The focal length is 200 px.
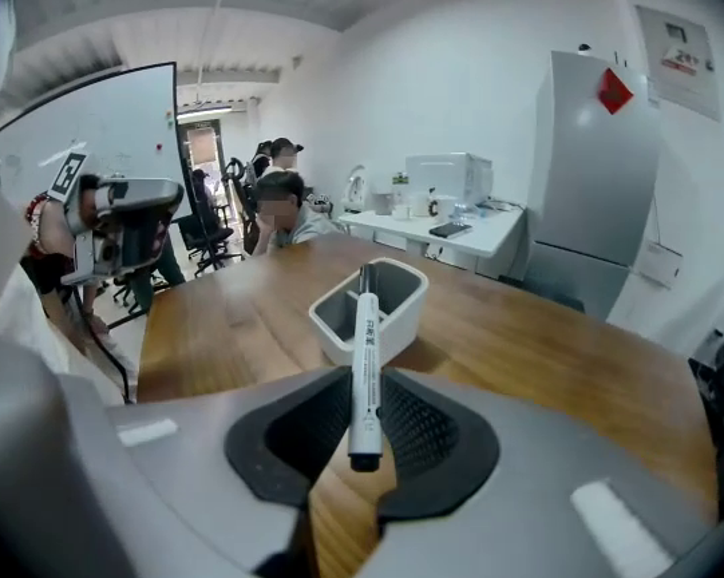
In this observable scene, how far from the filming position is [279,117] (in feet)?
9.24

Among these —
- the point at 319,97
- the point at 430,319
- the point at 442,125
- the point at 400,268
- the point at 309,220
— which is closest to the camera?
the point at 400,268

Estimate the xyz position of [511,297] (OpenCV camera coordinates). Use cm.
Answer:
(28.1, 2.1, 32.8)

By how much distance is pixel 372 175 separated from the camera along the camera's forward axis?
1968mm

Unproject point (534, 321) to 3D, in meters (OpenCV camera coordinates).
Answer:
(0.282, 0.060, 0.270)

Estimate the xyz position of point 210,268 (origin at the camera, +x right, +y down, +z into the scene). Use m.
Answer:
(-1.954, -0.233, 2.249)

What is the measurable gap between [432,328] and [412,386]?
0.22m

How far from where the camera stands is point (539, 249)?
28.47 inches

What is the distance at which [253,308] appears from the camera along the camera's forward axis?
345 millimetres

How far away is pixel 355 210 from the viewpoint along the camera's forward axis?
2.20 m

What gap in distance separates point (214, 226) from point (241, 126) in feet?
11.30

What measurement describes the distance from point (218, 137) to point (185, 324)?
5756 millimetres

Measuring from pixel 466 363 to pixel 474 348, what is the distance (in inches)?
1.16

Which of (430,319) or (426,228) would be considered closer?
(430,319)

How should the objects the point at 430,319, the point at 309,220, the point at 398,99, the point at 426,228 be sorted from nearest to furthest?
the point at 430,319 → the point at 426,228 → the point at 309,220 → the point at 398,99

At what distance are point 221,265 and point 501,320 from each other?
2.67m

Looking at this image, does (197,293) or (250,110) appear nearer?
(197,293)

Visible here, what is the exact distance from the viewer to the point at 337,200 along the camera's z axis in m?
2.55

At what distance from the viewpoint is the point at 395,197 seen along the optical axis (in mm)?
706

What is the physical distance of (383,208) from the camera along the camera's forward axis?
81.7 centimetres

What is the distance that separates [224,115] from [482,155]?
5.60 m

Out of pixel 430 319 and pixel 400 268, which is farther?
pixel 430 319

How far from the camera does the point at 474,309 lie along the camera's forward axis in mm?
312
